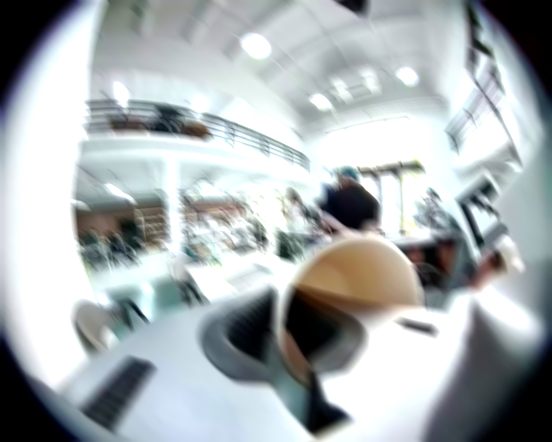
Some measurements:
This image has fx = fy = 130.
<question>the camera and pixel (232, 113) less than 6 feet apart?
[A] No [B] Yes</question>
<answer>A</answer>
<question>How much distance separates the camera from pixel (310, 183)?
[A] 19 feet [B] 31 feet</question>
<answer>A</answer>
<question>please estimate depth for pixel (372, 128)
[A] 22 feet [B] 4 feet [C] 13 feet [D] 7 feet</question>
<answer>C</answer>
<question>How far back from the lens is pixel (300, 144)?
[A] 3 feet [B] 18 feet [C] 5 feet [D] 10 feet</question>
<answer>B</answer>
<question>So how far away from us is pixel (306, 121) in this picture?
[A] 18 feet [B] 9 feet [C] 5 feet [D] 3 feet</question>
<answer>A</answer>
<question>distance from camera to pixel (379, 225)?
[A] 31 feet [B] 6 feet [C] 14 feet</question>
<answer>C</answer>
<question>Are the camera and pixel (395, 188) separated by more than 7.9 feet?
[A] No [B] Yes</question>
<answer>B</answer>
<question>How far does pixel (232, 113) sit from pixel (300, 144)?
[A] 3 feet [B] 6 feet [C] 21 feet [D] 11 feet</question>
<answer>D</answer>
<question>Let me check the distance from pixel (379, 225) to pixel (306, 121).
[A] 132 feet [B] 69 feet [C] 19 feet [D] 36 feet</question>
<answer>C</answer>
